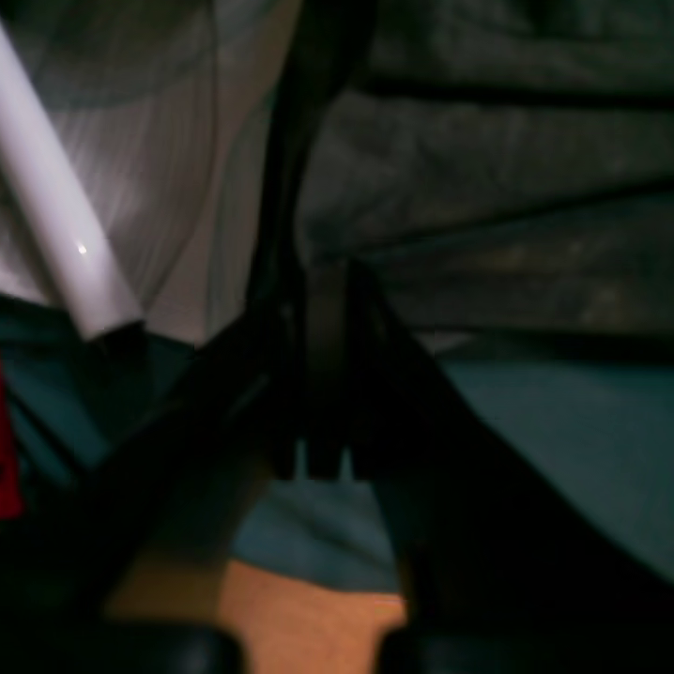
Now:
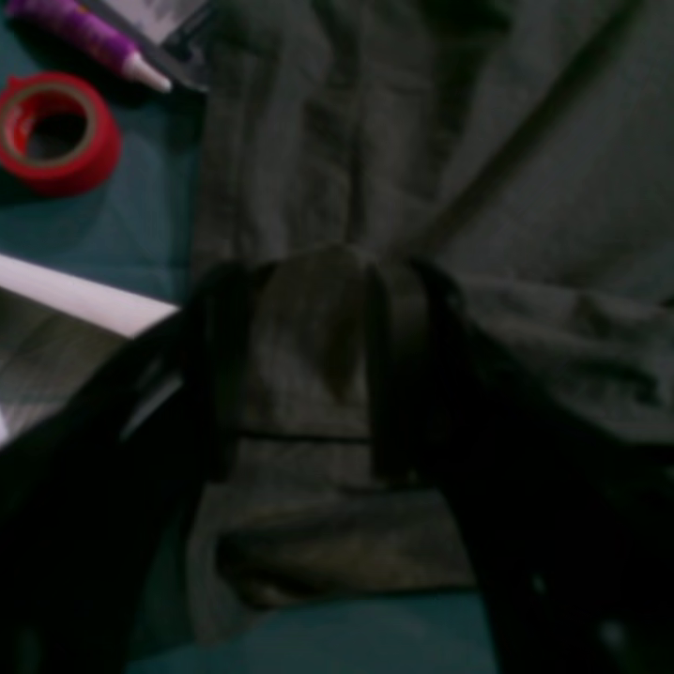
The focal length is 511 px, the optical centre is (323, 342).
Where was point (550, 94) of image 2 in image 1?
out of view
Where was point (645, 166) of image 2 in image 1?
out of view
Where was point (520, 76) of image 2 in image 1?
out of view
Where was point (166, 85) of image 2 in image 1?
out of view
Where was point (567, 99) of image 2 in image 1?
out of view
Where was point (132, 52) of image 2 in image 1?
out of view
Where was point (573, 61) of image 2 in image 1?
out of view
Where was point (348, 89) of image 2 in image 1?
out of view
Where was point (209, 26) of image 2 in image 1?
out of view
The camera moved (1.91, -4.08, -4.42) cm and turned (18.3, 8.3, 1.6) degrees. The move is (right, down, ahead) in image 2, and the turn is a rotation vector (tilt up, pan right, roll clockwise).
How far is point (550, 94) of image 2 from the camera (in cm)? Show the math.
Same point in image 1: out of view, so can't triangulate
Depth ≈ 22.6 cm
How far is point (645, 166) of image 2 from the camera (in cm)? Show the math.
Same point in image 1: out of view, so can't triangulate
Depth ≈ 22.0 cm
